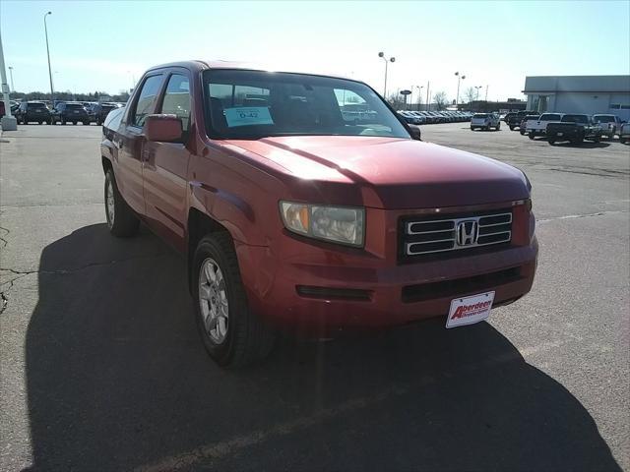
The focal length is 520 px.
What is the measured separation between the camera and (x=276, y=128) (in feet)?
12.1

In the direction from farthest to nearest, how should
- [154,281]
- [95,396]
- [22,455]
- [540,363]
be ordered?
[154,281] → [540,363] → [95,396] → [22,455]

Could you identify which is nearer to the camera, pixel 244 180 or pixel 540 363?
pixel 244 180

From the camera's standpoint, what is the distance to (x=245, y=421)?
2740mm

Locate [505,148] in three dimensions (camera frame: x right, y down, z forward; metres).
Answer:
(9.44, -4.32, 25.73)

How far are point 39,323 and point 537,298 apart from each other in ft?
13.5

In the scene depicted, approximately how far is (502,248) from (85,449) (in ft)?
7.97

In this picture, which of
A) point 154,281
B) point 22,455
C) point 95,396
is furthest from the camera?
point 154,281

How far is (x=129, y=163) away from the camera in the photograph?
5051 mm

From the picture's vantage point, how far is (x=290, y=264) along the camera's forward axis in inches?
100

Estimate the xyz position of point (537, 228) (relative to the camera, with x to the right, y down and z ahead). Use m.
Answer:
(3.20, -0.11, 7.45)

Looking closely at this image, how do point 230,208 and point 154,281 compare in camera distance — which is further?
point 154,281

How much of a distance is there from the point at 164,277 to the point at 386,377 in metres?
2.54

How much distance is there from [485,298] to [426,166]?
80 centimetres

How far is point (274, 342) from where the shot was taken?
10.1ft

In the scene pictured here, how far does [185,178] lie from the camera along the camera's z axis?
3.56 m

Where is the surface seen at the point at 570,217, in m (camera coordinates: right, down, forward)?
(4.15, -0.30, 8.43)

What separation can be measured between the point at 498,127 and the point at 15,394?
5339 centimetres

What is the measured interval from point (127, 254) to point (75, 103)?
39494mm

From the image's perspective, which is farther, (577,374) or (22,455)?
(577,374)

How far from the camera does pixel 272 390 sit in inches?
119

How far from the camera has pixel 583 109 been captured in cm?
6894

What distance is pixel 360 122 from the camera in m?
4.22
